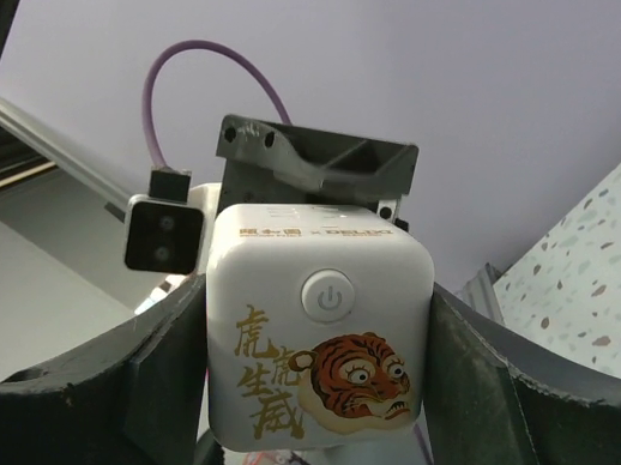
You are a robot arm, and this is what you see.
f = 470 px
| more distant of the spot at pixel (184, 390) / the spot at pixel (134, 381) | spot at pixel (184, 390) |
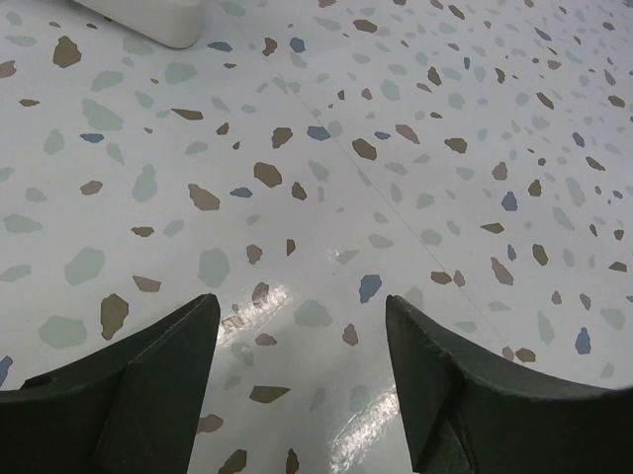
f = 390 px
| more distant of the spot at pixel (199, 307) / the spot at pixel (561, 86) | spot at pixel (561, 86) |
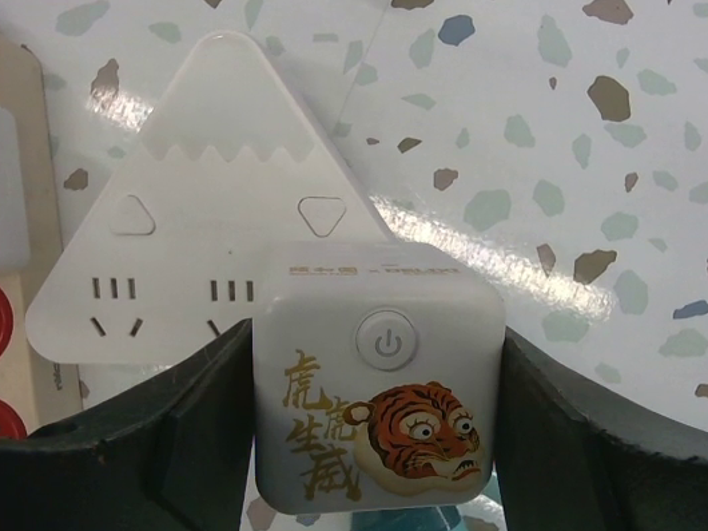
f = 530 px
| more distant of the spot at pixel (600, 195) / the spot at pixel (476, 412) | spot at pixel (600, 195) |
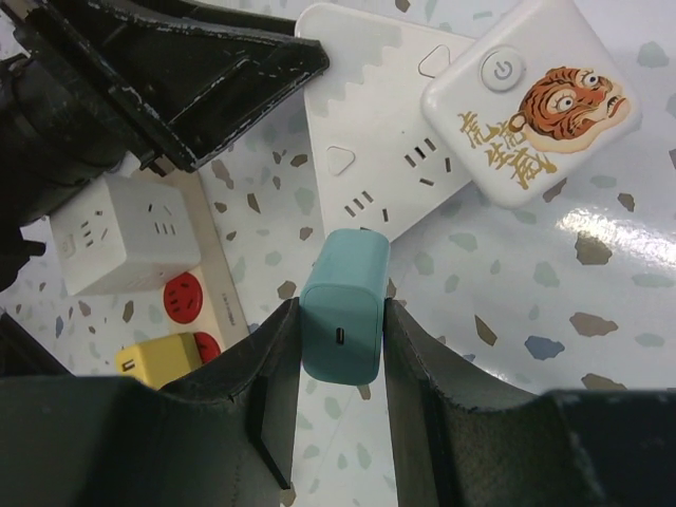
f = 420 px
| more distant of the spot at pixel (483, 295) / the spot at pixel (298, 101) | spot at pixel (298, 101) |
